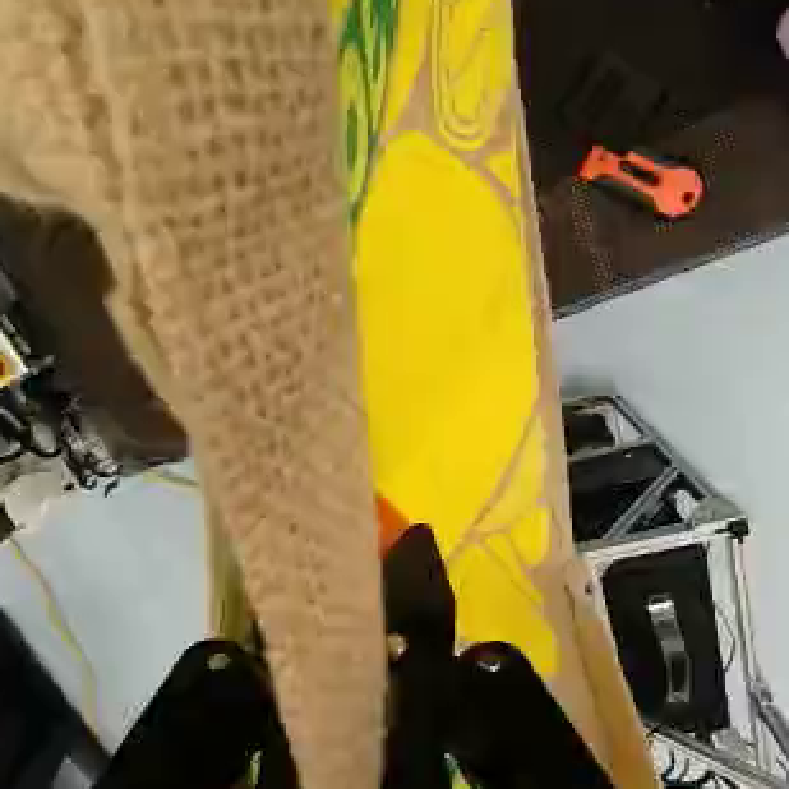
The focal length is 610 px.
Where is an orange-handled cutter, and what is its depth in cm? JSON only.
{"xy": [665, 185], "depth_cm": 50.2}
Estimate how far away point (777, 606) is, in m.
1.32
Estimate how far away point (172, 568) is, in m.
1.44
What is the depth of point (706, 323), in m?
1.14
